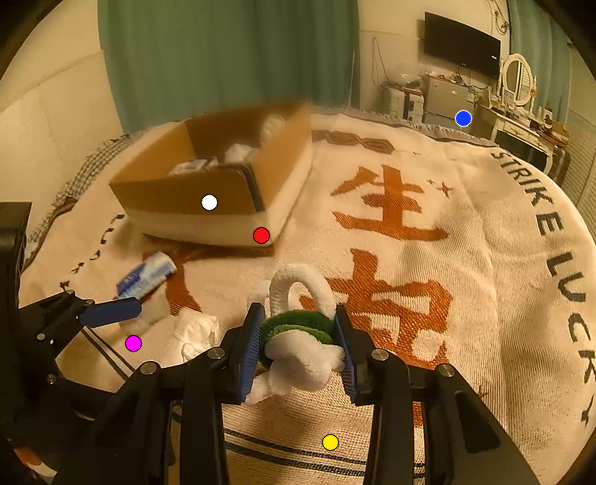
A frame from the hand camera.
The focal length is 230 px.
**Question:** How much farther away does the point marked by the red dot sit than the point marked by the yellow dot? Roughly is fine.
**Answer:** 10 cm

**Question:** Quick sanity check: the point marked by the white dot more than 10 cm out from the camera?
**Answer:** yes

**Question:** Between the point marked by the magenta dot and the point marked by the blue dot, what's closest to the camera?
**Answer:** the point marked by the magenta dot

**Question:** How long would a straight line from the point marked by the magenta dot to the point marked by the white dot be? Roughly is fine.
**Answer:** 15 cm

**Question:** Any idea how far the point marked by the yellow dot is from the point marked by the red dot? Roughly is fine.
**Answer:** 18 cm

